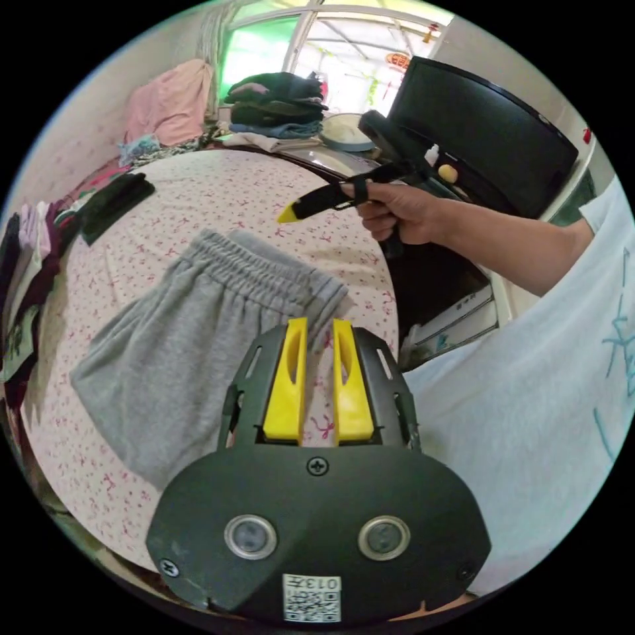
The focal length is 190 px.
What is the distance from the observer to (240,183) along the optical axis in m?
0.548

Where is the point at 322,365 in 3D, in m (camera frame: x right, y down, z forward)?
(0.001, 0.080, 0.339)

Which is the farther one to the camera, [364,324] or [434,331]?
[434,331]

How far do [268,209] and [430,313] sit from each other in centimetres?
117.1

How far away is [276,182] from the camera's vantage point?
593 mm

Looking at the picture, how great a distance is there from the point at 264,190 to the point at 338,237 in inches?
13.44

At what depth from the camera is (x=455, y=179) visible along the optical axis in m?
0.712

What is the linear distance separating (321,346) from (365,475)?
1.025 ft

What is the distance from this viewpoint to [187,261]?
264mm

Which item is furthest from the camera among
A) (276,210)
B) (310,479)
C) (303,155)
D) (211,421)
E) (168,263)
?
(303,155)

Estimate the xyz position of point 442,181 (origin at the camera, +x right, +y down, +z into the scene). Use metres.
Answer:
(0.699, -0.813, 0.757)

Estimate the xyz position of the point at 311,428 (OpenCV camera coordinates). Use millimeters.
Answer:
(-17, 180, 287)

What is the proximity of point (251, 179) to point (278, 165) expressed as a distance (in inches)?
8.28

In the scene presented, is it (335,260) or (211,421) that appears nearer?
(211,421)

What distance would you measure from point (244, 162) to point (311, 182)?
37.2cm

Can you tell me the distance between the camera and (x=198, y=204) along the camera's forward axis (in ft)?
1.499

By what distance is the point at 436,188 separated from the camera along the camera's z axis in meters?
0.763

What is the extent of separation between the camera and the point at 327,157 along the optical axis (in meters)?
0.792

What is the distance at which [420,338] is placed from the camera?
1206 mm

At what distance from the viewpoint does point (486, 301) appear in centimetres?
69.4

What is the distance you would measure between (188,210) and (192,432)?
0.614 meters

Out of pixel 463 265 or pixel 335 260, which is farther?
pixel 463 265

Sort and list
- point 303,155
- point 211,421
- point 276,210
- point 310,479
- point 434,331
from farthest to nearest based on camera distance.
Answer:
1. point 434,331
2. point 303,155
3. point 276,210
4. point 211,421
5. point 310,479
